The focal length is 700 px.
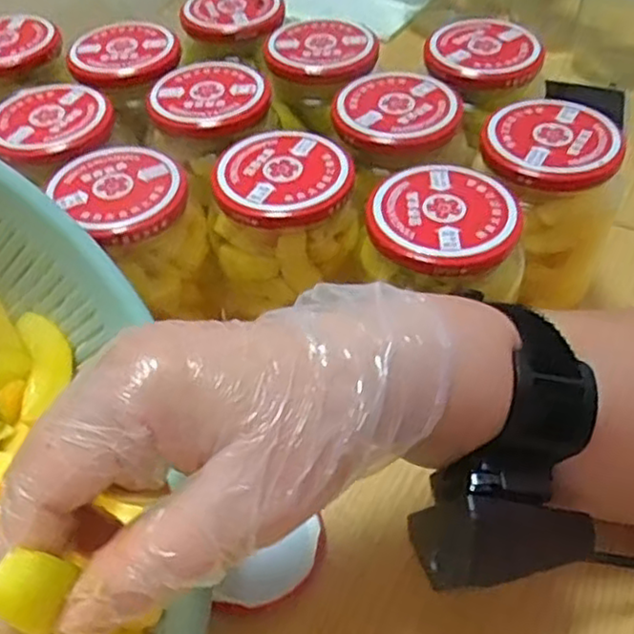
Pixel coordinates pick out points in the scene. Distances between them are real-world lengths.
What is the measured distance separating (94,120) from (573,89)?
420 mm

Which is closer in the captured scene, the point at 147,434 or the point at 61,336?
the point at 147,434

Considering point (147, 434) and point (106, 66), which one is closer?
point (147, 434)

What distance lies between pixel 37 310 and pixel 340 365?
18.1cm

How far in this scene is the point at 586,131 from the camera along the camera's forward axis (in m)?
0.362

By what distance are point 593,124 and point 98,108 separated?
0.272 m

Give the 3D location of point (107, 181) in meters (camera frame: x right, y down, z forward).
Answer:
(-0.105, -0.068, 0.351)

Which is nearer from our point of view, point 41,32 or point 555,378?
point 555,378

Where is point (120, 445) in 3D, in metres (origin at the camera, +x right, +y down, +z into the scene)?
(-0.051, 0.033, 0.181)

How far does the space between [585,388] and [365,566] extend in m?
0.140

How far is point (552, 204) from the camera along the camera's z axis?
35.3 centimetres

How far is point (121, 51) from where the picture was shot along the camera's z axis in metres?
0.448

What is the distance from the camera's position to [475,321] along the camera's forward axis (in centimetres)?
24.6

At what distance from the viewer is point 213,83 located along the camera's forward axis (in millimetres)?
413

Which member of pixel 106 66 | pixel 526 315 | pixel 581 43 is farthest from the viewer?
pixel 581 43

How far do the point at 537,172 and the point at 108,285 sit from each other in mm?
211

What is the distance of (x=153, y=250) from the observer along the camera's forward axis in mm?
359

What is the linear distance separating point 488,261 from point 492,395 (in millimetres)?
89

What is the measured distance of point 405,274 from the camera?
1.071 ft

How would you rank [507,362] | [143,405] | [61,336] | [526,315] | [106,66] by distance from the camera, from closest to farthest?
1. [143,405]
2. [507,362]
3. [526,315]
4. [61,336]
5. [106,66]

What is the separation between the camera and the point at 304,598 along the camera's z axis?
32.3 cm

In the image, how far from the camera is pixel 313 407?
0.195 m

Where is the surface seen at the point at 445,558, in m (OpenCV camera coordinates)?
(0.044, 0.083, 0.242)
